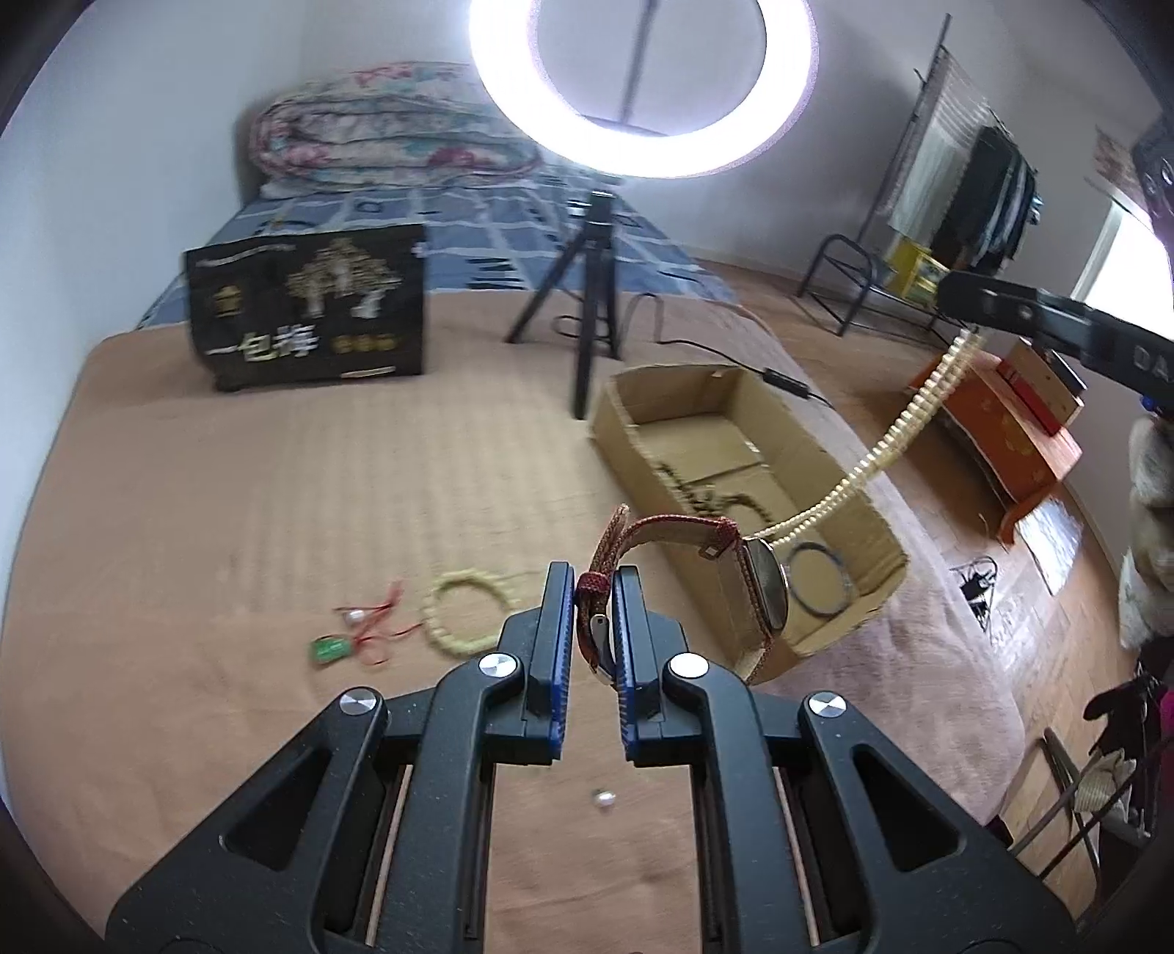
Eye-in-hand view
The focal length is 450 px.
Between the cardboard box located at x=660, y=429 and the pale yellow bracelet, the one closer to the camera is the pale yellow bracelet.
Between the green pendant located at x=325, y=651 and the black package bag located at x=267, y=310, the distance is 11.2 inches.
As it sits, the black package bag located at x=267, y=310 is 5.4 inches tall.
